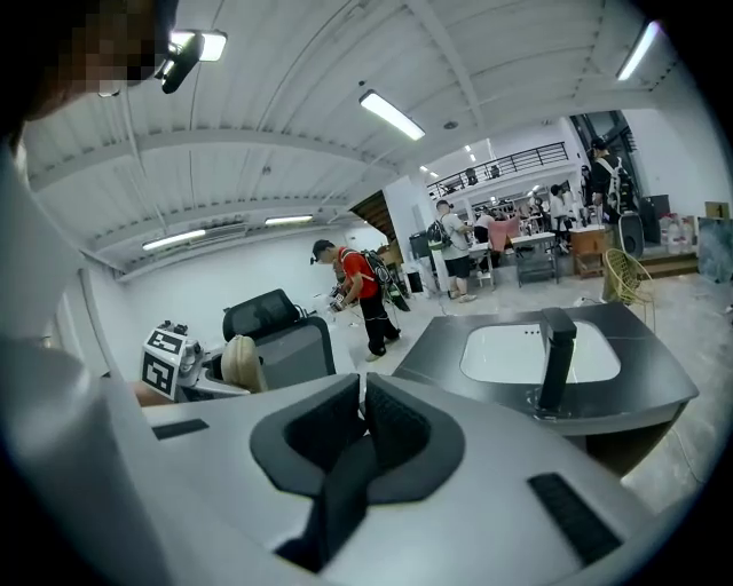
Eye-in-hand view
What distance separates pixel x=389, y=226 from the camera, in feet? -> Pixel x=389, y=226 has a depth from the camera of 17 ft.
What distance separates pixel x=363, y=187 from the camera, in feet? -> Pixel x=363, y=187 has a depth from the camera of 13 ft.
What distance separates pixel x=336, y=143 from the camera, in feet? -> Pixel x=336, y=143 has a depth from the camera of 7 ft.
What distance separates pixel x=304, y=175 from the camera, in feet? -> Pixel x=304, y=175 has a depth from the camera of 9 ft.
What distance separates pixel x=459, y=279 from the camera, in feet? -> Pixel x=459, y=279 has a depth from the camera of 9 ft.
